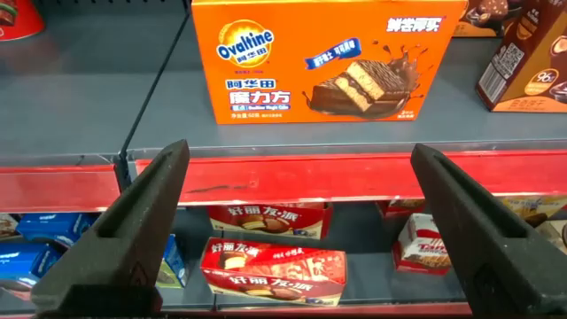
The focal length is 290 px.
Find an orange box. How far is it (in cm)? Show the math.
Pixel: (312, 60)
Opposite edges: (203, 62), (439, 62)
Size in the image = 439 - 203 = 236 px
Physical size ≈ 17.4 cm
Distance = focal length · physical size / size in the image = 290 · 17.4 / 236 = 21.4 cm
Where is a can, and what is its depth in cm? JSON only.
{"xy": [22, 23], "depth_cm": 36.7}
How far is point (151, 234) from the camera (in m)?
0.08
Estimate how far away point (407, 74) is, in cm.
22.0
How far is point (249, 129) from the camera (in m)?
0.25
